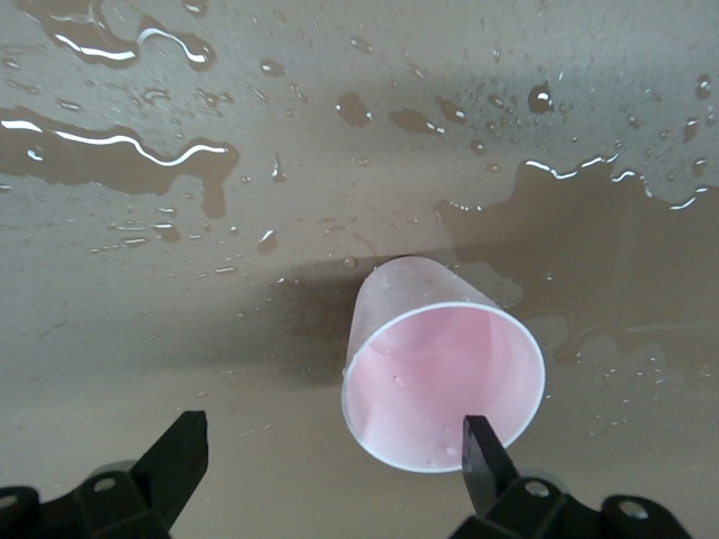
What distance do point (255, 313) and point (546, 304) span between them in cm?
16.4

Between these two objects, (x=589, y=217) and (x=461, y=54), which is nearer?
(x=461, y=54)

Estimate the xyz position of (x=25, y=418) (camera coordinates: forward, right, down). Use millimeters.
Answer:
(252, -197, 84)

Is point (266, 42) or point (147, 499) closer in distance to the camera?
point (147, 499)

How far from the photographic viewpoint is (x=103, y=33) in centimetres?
18.6

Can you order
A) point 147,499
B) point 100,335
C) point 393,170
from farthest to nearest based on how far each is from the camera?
1. point 100,335
2. point 393,170
3. point 147,499

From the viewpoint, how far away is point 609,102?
8.31 inches

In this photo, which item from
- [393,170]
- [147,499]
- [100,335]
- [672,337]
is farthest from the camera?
[672,337]

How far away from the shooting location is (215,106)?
20.0 cm

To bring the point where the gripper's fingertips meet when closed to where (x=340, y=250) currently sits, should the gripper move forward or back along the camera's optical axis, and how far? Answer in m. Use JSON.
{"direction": "forward", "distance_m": 0.065}

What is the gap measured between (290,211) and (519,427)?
0.144 meters

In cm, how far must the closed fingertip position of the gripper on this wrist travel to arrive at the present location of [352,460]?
13.0

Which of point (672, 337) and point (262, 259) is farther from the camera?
point (672, 337)

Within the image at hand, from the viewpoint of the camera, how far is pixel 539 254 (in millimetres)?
237

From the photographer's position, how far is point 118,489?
0.336ft

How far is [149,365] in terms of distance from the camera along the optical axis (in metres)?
0.245

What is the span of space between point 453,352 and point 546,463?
0.135 m

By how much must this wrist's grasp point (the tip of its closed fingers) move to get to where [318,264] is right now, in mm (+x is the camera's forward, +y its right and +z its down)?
(66, -13, -67)

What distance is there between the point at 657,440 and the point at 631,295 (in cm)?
11.7

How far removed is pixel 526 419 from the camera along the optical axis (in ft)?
0.566

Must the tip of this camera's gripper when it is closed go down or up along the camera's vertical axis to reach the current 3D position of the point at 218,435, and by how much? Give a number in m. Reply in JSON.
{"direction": "down", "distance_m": 0.036}

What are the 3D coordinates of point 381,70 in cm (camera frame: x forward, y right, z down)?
(19.9, 0.8, -9.4)

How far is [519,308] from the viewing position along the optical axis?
24.9 cm

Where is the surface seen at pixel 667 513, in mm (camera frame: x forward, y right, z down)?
(96, 68, 53)

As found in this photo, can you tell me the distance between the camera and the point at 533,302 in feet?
0.813

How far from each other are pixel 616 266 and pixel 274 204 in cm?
19.1

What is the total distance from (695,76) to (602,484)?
261mm
